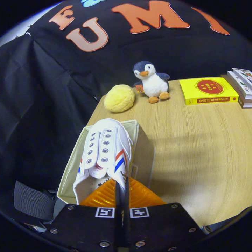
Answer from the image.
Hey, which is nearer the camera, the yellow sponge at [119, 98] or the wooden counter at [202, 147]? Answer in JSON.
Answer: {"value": "wooden counter"}
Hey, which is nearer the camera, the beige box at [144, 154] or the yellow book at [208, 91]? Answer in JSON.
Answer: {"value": "beige box"}
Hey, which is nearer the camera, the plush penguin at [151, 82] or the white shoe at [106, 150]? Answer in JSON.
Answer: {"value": "white shoe"}
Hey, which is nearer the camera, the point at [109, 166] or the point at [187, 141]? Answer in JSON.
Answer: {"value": "point at [109, 166]"}
